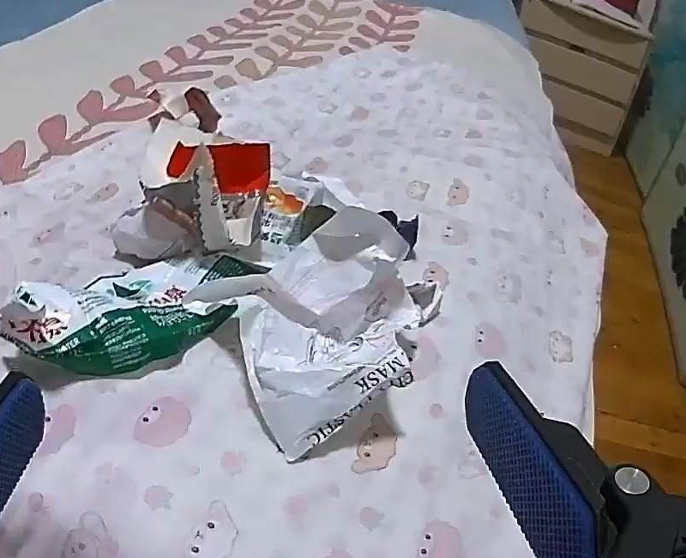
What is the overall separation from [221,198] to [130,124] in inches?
11.56

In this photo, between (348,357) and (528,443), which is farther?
(348,357)

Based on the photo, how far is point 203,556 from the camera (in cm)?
19.0

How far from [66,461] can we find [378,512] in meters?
0.141

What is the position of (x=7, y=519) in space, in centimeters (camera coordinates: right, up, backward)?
(-13.8, -10.9, -17.7)

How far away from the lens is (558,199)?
0.522 metres

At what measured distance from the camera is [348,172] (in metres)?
0.501

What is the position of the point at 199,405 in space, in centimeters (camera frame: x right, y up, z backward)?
(-6.8, -6.2, -24.4)

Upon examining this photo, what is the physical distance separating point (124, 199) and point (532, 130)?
54.9 cm

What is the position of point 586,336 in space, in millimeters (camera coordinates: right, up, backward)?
(186, -45, -371)

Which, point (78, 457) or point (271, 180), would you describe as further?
point (271, 180)

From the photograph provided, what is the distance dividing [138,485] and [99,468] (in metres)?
0.019

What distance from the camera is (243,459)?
0.228 meters

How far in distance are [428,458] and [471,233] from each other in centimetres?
22.3

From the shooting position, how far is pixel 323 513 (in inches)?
8.57

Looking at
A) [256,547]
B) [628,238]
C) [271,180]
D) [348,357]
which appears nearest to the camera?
[256,547]

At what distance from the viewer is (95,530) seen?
7.25 inches

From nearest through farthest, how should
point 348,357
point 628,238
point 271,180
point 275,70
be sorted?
point 348,357 → point 271,180 → point 275,70 → point 628,238

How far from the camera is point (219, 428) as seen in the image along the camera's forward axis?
0.237 metres

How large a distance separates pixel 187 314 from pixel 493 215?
0.978 feet

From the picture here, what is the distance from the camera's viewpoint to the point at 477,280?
37.8cm

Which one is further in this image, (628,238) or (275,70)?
(628,238)

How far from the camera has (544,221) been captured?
18.97 inches
